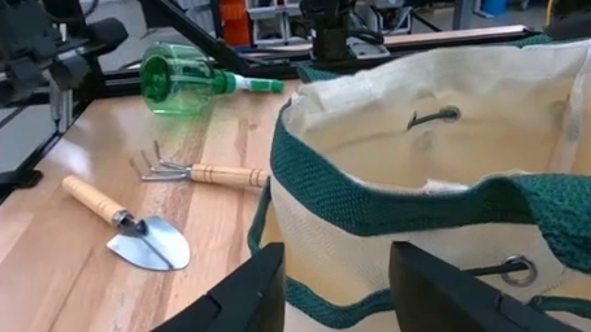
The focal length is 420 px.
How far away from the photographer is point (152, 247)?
0.319 m

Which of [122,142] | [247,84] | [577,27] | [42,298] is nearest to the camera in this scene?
[42,298]

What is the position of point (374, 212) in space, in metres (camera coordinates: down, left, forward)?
(0.012, -0.021, 0.113)

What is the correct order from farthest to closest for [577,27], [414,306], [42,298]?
[577,27] > [42,298] > [414,306]

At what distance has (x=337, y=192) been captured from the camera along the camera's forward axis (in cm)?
11.7

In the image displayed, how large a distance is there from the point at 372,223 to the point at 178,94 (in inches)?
17.07

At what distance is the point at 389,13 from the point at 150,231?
208.4cm

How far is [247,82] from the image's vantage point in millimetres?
576

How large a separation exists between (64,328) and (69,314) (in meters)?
0.012

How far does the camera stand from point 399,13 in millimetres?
2143

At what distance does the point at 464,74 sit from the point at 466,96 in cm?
1.1

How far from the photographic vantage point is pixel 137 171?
42.5cm

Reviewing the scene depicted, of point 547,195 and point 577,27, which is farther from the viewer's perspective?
point 577,27

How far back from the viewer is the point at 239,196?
37.6cm

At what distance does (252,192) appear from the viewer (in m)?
0.379

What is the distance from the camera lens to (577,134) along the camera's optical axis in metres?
0.205

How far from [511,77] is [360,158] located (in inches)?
3.41

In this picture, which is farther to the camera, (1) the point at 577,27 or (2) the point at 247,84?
(2) the point at 247,84

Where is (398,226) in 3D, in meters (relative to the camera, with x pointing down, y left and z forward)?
(0.016, -0.028, 0.114)

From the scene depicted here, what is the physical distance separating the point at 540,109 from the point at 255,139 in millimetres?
310

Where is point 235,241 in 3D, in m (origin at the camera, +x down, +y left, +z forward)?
(0.059, 0.046, 0.322)

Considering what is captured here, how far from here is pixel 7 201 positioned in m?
0.394

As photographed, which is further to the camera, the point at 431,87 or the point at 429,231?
the point at 431,87
